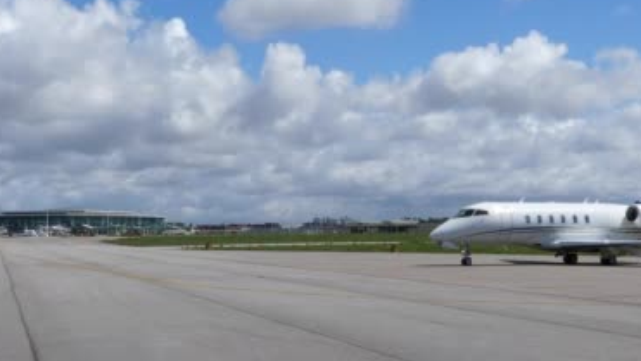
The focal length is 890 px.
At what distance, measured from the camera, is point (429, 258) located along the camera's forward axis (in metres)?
49.7

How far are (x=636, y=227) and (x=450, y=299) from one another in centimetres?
2660

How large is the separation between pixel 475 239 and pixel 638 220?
984 centimetres

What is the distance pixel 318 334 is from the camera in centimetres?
1340

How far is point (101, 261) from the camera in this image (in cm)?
4360

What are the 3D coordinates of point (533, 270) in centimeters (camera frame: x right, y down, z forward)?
(866, 367, 3576)

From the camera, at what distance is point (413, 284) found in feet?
86.1

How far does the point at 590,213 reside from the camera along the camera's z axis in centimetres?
4250

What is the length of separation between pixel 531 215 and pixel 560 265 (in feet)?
12.1

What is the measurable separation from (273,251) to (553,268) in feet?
97.7

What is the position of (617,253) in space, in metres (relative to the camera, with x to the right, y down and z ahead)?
(14.05, 3.44, 41.43)

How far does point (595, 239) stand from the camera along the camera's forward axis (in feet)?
137

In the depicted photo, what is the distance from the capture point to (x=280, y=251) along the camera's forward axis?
6490cm

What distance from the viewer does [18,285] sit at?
25489 millimetres

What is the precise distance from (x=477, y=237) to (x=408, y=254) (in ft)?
57.8

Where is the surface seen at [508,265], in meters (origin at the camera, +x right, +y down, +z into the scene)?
(8.75, 3.94, 40.82)

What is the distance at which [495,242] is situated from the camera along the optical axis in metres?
39.8
